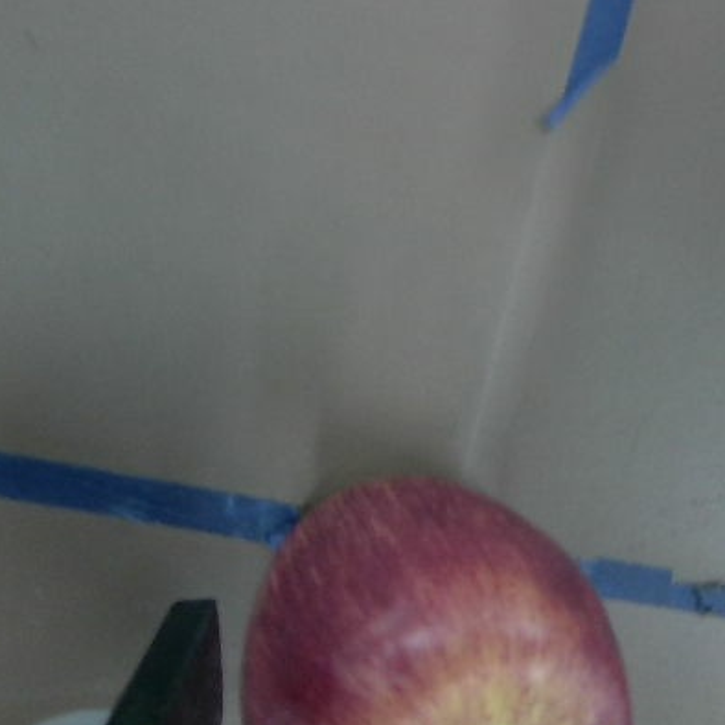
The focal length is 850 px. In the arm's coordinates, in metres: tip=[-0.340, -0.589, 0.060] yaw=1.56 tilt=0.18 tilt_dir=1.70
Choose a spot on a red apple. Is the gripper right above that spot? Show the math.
Red apple: pixel (422, 619)
Spot straight below the gripper: (414, 507)
Offset right in the image ≈ -0.006 m
Offset up in the image ≈ -0.012 m
Image right, in the arm's axes = (cos(yaw), sin(yaw)) = (cos(1.56), sin(1.56)) = (0.011, 1.000)
Image up, in the arm's axes = (-sin(yaw), cos(yaw)) = (-1.000, 0.011)
Move = offset right × image right + offset up × image up = -0.006 × (0.011, 1.000) + (-0.012) × (-1.000, 0.011) = (0.012, -0.006) m
New position = tip + move = (-0.340, -0.589) + (0.012, -0.006) = (-0.328, -0.595) m
Length of the move = √(0.012² + (-0.006)²) = 0.013 m
Lined up (within 0.02 m)? 0.013 < 0.02, so yes
